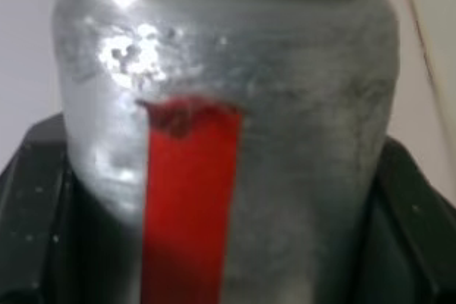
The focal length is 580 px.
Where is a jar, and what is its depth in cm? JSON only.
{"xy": [226, 181], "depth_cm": 6.1}
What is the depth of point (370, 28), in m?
0.06
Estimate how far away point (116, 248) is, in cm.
6.9
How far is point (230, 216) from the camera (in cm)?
6.2
